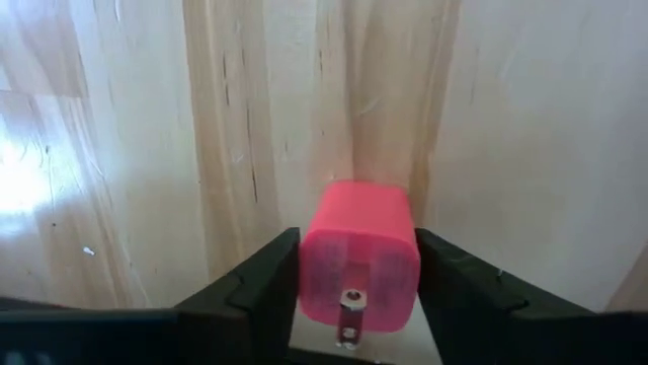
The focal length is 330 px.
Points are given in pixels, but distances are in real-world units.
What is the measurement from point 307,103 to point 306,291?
63mm

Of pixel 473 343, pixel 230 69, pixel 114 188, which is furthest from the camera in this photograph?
pixel 114 188

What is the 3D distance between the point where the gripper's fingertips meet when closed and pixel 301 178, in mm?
34

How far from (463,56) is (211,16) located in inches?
3.32

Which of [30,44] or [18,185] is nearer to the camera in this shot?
[30,44]

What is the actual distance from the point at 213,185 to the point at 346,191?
0.057 meters

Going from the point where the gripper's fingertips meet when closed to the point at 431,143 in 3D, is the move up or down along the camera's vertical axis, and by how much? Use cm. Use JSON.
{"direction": "up", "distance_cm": 3.4}

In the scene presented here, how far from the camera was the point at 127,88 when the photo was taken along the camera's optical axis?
0.408ft

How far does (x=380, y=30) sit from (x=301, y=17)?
2.6cm

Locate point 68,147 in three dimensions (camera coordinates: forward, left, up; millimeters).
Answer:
(138, 110, 16)

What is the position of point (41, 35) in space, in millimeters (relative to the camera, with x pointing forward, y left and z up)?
(121, 107, 56)

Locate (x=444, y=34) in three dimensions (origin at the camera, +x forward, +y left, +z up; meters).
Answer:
(0.102, -0.037, 0.047)

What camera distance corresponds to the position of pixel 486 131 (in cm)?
11.1

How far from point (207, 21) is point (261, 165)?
0.175 feet

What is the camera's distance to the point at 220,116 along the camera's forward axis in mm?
123

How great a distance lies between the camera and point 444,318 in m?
0.082

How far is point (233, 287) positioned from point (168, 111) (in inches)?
3.45

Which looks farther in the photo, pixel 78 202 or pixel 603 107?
pixel 78 202

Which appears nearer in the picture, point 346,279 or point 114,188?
point 346,279

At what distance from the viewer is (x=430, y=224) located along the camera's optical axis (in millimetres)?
126

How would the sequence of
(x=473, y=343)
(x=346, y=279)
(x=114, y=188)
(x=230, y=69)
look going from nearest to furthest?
1. (x=473, y=343)
2. (x=346, y=279)
3. (x=230, y=69)
4. (x=114, y=188)

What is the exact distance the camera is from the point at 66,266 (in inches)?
6.48

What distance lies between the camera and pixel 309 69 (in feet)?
0.368

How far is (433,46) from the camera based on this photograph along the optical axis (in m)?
0.104

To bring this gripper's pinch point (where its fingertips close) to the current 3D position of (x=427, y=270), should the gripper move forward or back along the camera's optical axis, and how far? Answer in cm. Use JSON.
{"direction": "back", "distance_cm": 1.8}

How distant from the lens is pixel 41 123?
135 mm

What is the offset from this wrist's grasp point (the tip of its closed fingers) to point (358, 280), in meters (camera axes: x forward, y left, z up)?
(-0.015, 0.001, -0.008)
